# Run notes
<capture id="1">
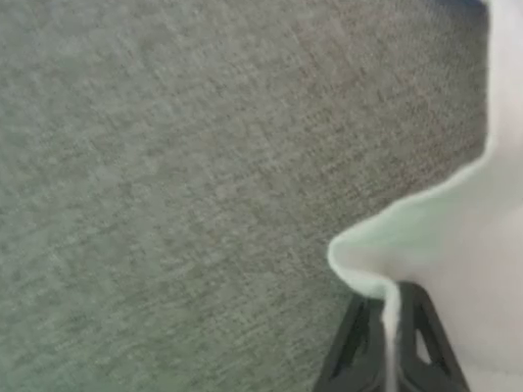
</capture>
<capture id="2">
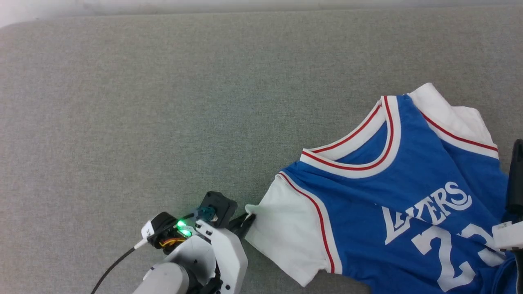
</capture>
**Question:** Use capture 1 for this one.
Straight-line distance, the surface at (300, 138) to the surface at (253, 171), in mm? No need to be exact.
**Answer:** 11

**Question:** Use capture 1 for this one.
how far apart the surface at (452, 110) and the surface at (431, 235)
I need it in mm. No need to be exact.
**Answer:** 31

